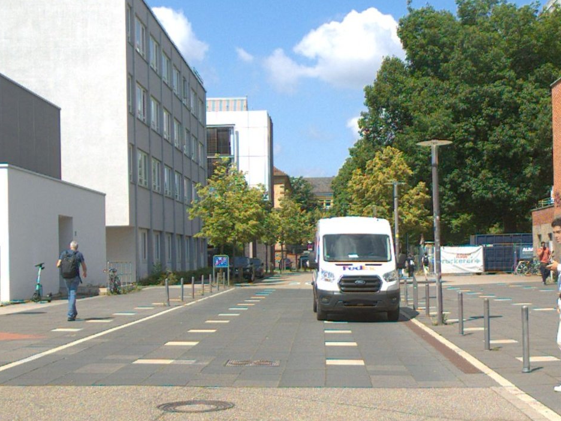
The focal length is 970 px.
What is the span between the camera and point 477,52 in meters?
69.3

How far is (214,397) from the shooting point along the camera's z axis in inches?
407

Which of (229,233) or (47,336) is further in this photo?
(229,233)

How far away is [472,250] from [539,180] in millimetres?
7321

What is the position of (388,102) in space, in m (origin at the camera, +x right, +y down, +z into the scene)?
(8.42, -8.00, 75.72)

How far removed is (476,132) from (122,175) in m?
29.6

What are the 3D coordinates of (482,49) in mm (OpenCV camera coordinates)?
(14546, -11006, 69530)

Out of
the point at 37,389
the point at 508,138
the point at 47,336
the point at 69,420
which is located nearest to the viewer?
the point at 69,420

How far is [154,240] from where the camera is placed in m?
60.6

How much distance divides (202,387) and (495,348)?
6.06 meters

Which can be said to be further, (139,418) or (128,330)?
(128,330)

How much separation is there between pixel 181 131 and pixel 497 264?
24933 mm

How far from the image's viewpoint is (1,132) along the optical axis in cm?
3711

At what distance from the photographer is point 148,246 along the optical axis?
58.2m

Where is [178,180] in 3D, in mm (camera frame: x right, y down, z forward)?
(-7433, -2050, 70851)

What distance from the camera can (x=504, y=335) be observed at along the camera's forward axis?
688 inches

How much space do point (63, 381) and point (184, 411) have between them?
2741 mm

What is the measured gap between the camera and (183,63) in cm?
7474

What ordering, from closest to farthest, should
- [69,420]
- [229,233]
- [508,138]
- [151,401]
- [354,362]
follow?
[69,420]
[151,401]
[354,362]
[229,233]
[508,138]

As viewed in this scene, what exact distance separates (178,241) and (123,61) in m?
20.9

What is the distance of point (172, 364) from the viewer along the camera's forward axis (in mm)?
13552

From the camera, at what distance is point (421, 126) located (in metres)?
69.5

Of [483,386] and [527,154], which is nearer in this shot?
[483,386]
